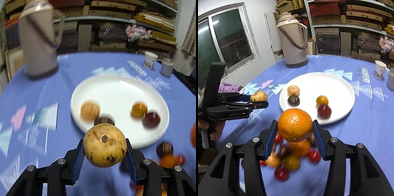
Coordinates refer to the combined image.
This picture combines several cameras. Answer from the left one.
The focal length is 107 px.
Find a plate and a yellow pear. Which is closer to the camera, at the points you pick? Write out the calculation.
Plate: pixel (121, 88), depth ≈ 34.2 cm
Yellow pear: pixel (104, 145), depth ≈ 9.0 cm
Compare the depths: 9.0 < 34.2
Answer: yellow pear
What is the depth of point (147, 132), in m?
0.23
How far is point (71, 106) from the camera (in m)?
0.23
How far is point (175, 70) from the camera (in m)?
1.40
